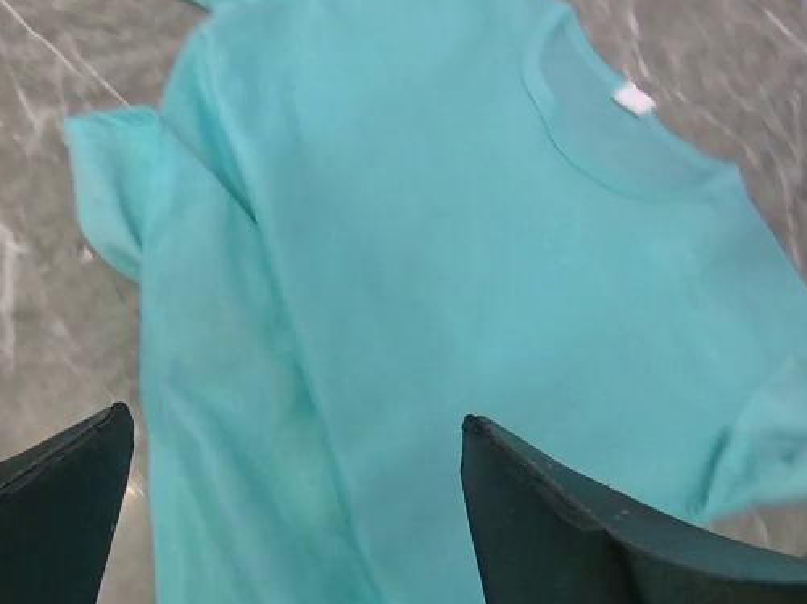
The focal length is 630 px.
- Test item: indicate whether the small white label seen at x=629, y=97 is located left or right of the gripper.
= right
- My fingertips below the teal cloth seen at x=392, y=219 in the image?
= yes
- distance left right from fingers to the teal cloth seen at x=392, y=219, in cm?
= 4.9 right
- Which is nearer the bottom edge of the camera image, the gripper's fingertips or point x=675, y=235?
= the gripper's fingertips
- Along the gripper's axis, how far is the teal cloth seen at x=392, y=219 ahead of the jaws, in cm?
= 24.6
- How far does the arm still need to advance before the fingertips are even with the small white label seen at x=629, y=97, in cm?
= 36.4
